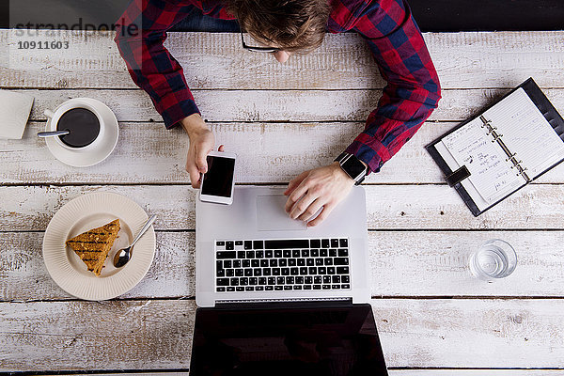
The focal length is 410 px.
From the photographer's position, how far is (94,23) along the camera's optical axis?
1116 millimetres

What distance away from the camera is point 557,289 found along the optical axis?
1.00 m

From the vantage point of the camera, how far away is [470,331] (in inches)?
38.3

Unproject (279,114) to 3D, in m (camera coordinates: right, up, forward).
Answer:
(-0.01, 0.19, 1.05)

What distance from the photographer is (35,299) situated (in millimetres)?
951

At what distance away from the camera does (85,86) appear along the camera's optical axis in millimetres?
1035

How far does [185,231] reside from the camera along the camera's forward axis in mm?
987

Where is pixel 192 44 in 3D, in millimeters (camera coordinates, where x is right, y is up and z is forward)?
(-235, 375, 1063)

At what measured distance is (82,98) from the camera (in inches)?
39.2

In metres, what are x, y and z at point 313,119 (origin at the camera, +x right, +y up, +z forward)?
(0.08, 0.18, 1.05)

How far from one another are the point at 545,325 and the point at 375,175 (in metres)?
0.54

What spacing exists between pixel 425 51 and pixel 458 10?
0.93 ft

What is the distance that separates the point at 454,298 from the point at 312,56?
0.70 meters

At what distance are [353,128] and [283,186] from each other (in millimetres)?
241

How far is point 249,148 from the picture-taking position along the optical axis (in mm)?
1032

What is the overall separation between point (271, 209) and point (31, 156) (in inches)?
23.8

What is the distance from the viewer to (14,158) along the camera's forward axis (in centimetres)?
100

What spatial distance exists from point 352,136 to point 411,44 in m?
0.26
